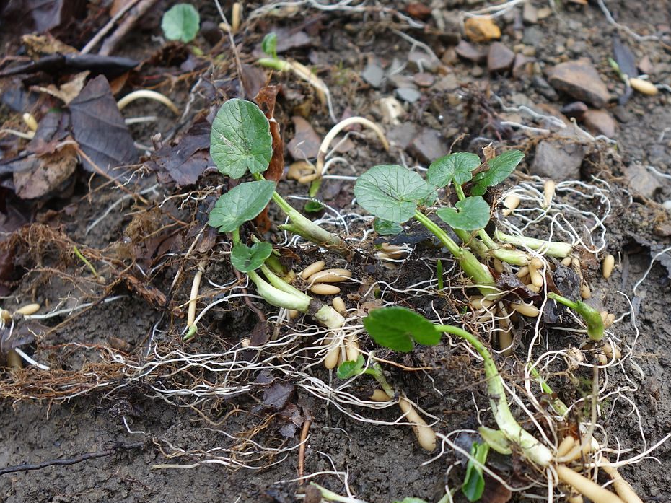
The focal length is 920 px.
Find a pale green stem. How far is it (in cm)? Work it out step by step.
Position in the image: (502, 401)
Edges: (450, 325), (540, 465)
Span in the image = √((540 − 450)² + (465 − 325)²) = 166 px
Physical span ≈ 4.6 cm
Depth = focal length × physical span ÷ span in the image = 920 × 4.6 ÷ 166 = 25.5 cm
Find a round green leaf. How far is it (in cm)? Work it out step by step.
Position in the image: (392, 192)
Edges: (354, 189), (435, 195)
Span in the image = √((435 − 354)² + (195 − 189)²) = 81 px
Physical span ≈ 2.4 cm
Depth = focal length × physical span ÷ span in the image = 920 × 2.4 ÷ 81 = 27.3 cm
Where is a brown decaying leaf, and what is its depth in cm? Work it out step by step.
Position in the image: (101, 128)
Edges: (88, 82), (114, 176)
Span in the image = √((114 − 88)² + (176 − 82)²) = 98 px
Physical span ≈ 3.7 cm
Depth = focal length × physical span ÷ span in the image = 920 × 3.7 ÷ 98 = 34.7 cm
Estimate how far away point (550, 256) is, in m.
0.294
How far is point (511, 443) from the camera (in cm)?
25.3
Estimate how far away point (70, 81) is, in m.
0.363
